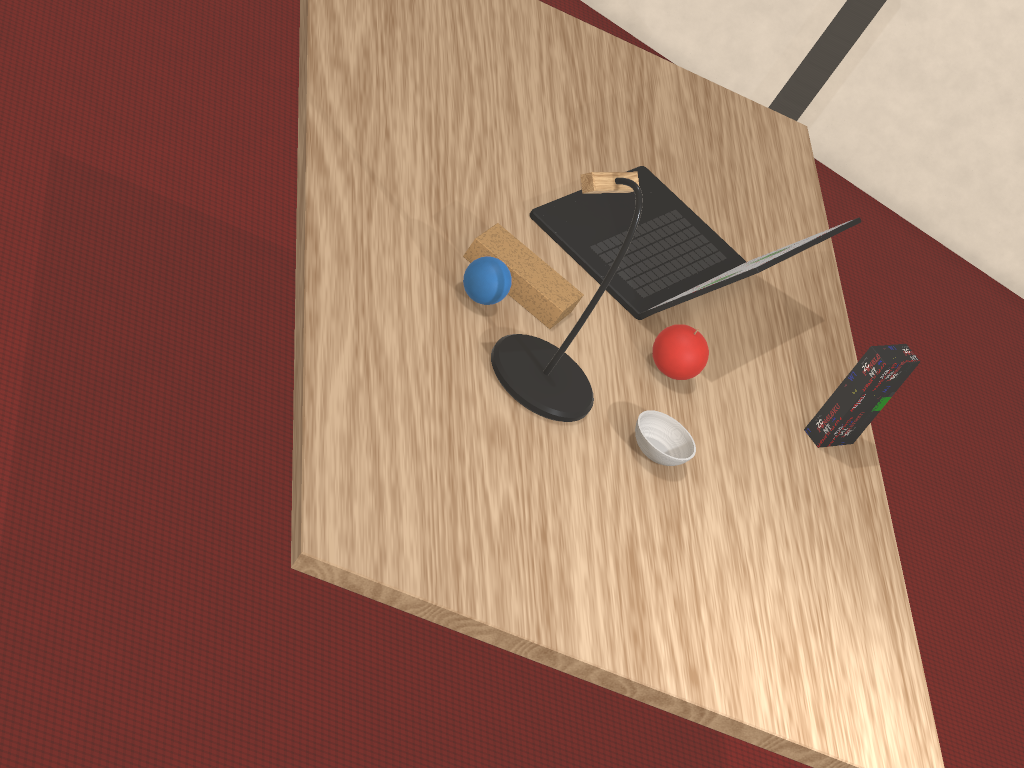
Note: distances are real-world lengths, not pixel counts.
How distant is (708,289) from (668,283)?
0.180 metres

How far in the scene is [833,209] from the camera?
6884 mm

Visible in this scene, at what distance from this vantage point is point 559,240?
4.411m

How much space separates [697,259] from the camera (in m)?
4.571

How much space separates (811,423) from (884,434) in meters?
1.914

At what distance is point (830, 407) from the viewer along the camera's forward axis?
4363mm

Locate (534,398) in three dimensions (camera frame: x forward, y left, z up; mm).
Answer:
(4059, -30, -19)

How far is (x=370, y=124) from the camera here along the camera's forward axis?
4.386m

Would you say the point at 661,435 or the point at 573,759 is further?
the point at 573,759

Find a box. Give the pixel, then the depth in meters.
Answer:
(528, 276), 4.237 meters

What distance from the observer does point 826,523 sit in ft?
13.941

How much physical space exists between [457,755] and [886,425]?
1.776 meters

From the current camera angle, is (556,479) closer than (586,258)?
Yes

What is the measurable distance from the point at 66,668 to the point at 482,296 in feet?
2.952

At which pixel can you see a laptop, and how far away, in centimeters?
(658, 248), 453.4 centimeters

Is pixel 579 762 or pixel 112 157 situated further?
pixel 112 157

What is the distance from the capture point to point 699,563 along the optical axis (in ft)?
13.170

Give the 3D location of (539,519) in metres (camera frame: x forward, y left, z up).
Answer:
(3.897, -0.035, -0.174)

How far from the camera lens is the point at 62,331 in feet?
16.712
